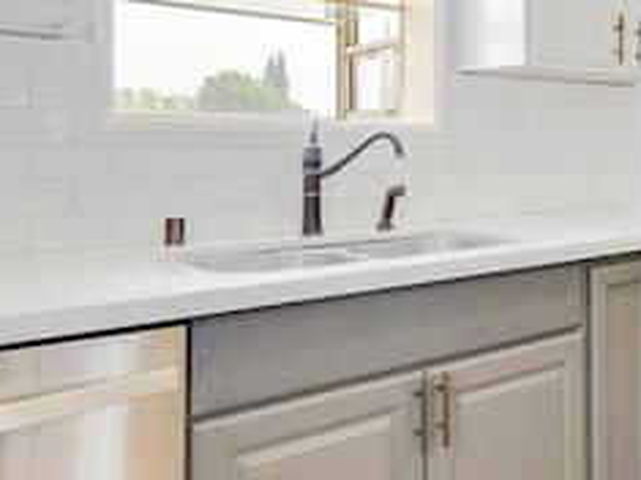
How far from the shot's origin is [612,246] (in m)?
1.77

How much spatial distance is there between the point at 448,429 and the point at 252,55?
115 cm

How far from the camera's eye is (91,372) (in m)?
1.25

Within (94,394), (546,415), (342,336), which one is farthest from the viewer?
(546,415)

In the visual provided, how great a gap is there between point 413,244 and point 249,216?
0.44 meters

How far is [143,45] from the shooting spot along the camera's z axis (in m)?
2.01

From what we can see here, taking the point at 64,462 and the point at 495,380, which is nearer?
the point at 64,462

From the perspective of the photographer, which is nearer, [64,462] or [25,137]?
[64,462]

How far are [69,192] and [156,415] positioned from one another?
2.30 feet

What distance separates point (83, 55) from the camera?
5.92 ft

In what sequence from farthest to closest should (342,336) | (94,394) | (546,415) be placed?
(546,415), (342,336), (94,394)

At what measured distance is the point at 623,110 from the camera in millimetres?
2661

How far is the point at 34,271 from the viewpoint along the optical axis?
160cm

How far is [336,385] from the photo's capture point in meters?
1.48

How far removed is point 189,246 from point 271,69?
59 centimetres

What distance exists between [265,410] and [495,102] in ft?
4.51

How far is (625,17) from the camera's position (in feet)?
7.27

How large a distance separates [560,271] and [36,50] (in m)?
1.26

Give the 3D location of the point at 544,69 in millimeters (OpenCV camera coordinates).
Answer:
(687, -522, 2168)

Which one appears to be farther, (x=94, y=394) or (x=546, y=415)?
(x=546, y=415)

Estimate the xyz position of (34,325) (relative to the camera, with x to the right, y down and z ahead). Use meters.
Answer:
(-0.38, 0.11, 1.20)

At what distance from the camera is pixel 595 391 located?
71.8 inches

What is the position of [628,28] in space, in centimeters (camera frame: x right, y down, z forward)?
(100, -68, 222)
